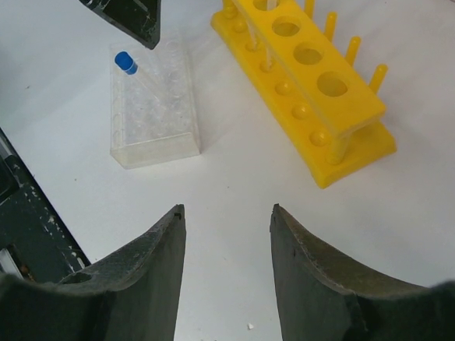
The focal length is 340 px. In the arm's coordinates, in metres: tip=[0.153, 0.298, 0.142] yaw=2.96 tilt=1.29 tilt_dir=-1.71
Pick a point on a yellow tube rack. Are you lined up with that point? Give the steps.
Yellow tube rack: pixel (324, 103)
Going straight down, the gripper lands at: (251, 258)
Offset right in the image ≈ 0.057 m
Offset up in the image ≈ 0.088 m
Image right, in the arm's axes = (cos(yaw), sin(yaw)) = (cos(2.96), sin(2.96)) = (-0.984, 0.181)
Image up, in the arm's axes = (-sin(yaw), cos(yaw)) = (-0.181, -0.984)
Move = offset right × image right + offset up × image up = 0.057 × (-0.984, 0.181) + 0.088 × (-0.181, -0.984) = (-0.072, -0.076) m
Goal = tip + move = (0.153, 0.298) + (-0.072, -0.076) = (0.081, 0.222) m
Length of the move = √((-0.072)² + (-0.076)²) = 0.105 m
Lined up (within 0.02 m)? 0.105 ≥ 0.02, so no
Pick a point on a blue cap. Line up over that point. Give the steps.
Blue cap: pixel (125, 61)
Going straight down, the gripper lands at: (251, 258)
Offset right in the image ≈ -0.092 m
Offset up in the image ≈ 0.144 m
Image right, in the arm's axes = (cos(yaw), sin(yaw)) = (cos(2.96), sin(2.96)) = (-0.984, 0.181)
Image up, in the arm's axes = (-sin(yaw), cos(yaw)) = (-0.181, -0.984)
Move = offset right × image right + offset up × image up = -0.092 × (-0.984, 0.181) + 0.144 × (-0.181, -0.984) = (0.064, -0.158) m
Goal = tip + move = (0.153, 0.298) + (0.064, -0.158) = (0.217, 0.140) m
Length of the move = √(0.064² + (-0.158)²) = 0.170 m
Lined up already (within 0.02 m)? 0.170 ≥ 0.02, so no
